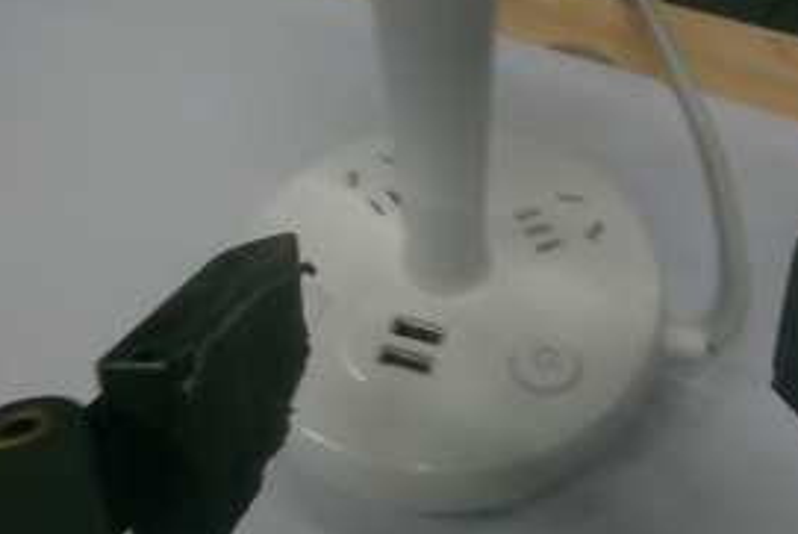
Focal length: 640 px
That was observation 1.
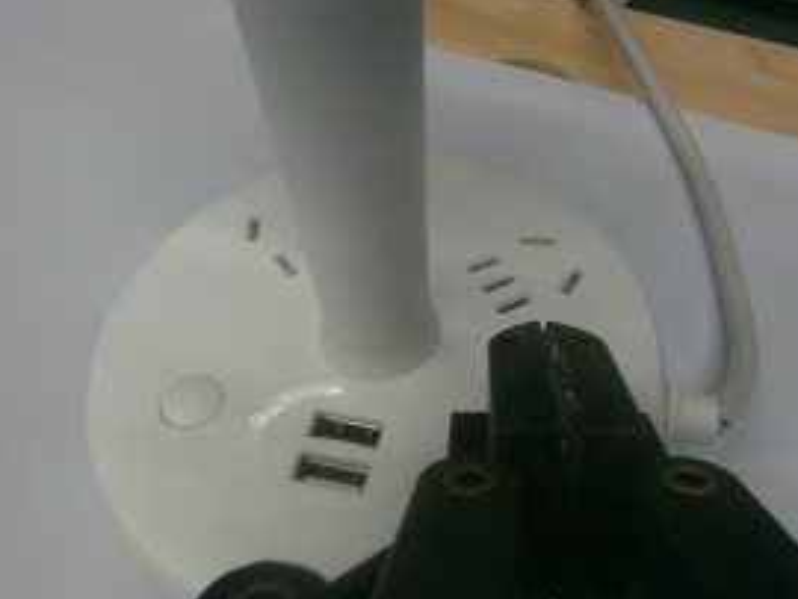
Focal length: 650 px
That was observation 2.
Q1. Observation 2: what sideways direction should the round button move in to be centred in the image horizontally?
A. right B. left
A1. A. right

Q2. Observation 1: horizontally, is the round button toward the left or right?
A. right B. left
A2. A. right

